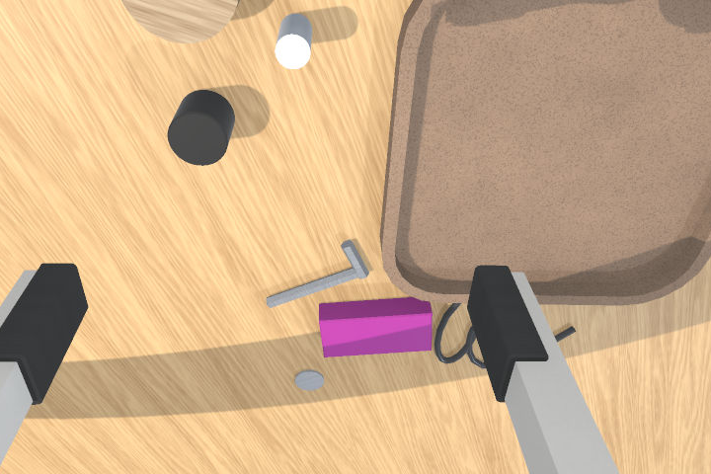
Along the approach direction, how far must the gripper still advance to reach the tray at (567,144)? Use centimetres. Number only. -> 16.5
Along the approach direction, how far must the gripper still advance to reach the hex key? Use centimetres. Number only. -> 16.9
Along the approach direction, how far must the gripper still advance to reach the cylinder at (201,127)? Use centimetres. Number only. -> 14.4
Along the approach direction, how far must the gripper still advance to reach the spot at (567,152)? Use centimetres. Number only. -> 16.5
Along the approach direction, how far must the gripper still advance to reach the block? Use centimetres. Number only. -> 15.7
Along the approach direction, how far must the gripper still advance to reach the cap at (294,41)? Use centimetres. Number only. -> 13.8
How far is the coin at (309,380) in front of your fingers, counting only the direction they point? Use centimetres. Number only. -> 17.6
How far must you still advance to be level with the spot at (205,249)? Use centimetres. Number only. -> 17.4
